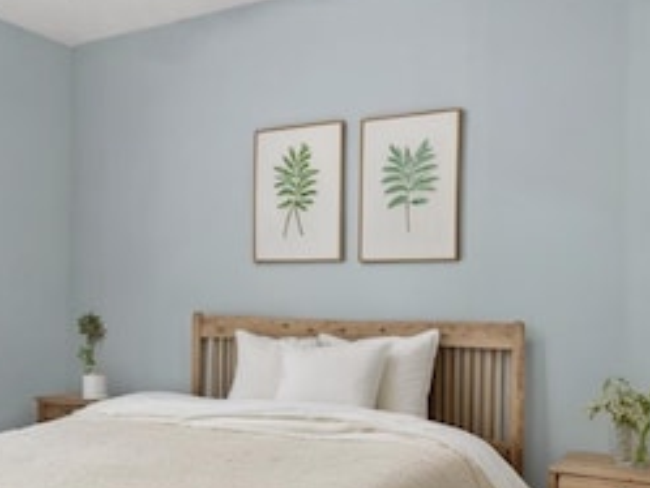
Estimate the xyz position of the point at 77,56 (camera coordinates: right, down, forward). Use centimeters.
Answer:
(-149, -112, 500)

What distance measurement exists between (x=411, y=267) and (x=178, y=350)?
1.45 metres

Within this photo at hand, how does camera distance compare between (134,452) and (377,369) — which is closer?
(134,452)

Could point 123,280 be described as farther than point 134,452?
Yes

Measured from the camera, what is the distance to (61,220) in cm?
486

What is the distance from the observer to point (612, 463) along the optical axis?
3.07 m

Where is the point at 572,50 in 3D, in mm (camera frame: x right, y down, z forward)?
(1043, -806, 3537)

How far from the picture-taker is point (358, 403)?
3.36 metres

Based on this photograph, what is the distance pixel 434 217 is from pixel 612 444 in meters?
1.24

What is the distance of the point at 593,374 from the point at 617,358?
115mm

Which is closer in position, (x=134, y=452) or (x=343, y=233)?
(x=134, y=452)

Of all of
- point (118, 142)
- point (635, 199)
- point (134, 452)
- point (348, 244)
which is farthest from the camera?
point (118, 142)

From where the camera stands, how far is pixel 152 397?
12.0 ft

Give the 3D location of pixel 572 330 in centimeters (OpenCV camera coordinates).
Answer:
(104, 37, 346)

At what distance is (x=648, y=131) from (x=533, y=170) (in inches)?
19.0

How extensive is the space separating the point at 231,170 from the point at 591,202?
1.88 metres

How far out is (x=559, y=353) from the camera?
3.47 meters

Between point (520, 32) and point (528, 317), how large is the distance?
1237 millimetres

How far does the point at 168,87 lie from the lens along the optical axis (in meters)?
4.64

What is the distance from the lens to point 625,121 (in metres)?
3.40

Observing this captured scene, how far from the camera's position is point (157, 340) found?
4560 millimetres

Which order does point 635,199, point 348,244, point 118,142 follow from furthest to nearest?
1. point 118,142
2. point 348,244
3. point 635,199

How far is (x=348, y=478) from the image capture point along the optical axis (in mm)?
2328
